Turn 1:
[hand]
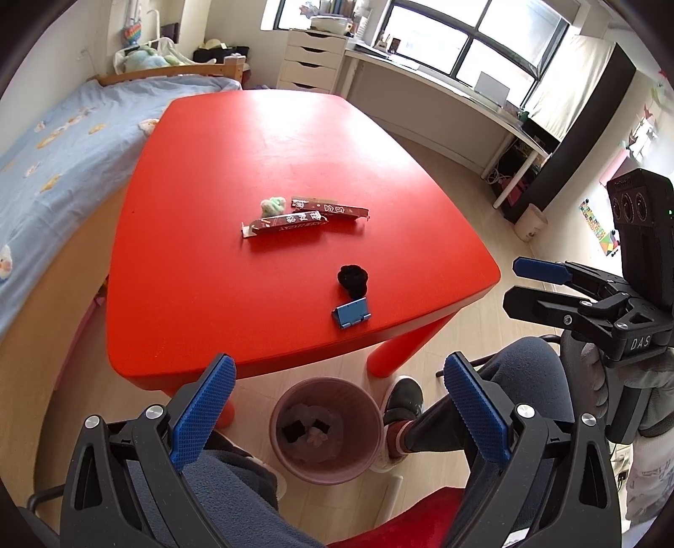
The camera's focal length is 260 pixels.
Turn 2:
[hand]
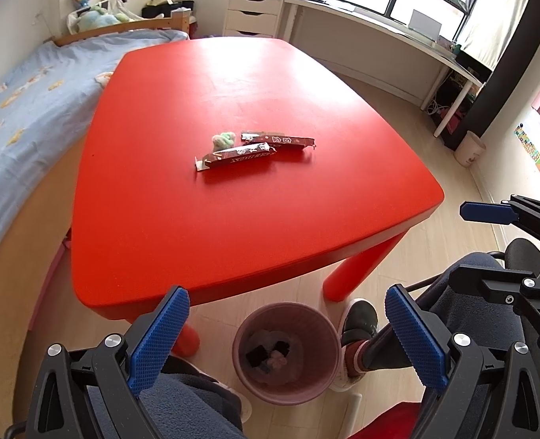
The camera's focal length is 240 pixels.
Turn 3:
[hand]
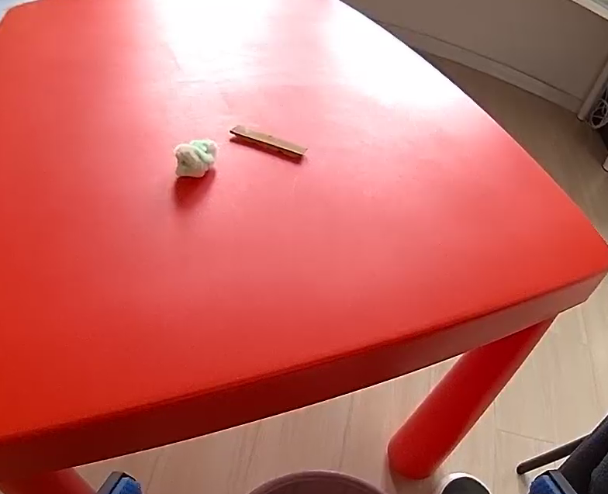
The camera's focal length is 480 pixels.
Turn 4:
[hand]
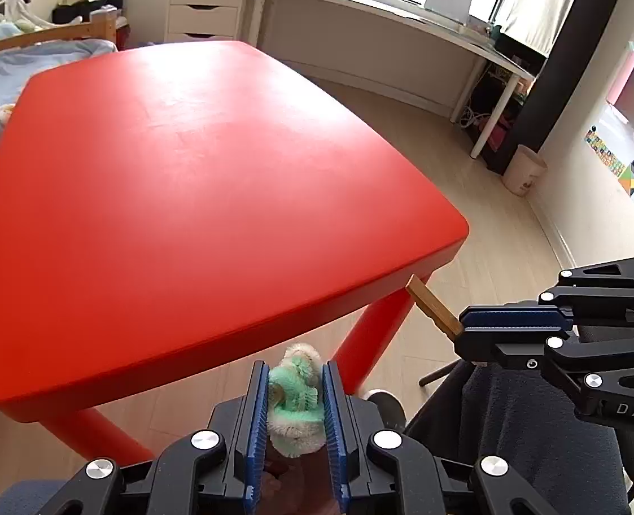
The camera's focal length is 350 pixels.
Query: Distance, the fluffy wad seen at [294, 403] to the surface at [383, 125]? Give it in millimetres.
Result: 1798 millimetres
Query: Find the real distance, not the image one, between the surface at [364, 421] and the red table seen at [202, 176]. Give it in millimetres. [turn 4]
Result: 306 millimetres
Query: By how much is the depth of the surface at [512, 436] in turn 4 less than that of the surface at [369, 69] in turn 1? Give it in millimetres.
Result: 1195 millimetres
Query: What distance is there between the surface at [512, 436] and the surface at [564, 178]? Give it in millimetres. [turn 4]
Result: 1651 millimetres
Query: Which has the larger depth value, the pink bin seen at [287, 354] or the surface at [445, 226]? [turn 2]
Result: the surface at [445, 226]
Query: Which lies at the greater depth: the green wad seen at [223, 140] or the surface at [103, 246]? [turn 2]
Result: the green wad seen at [223, 140]
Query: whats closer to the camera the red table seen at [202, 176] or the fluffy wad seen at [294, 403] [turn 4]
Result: the fluffy wad
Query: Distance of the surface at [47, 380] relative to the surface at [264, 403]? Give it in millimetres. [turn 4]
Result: 178 millimetres
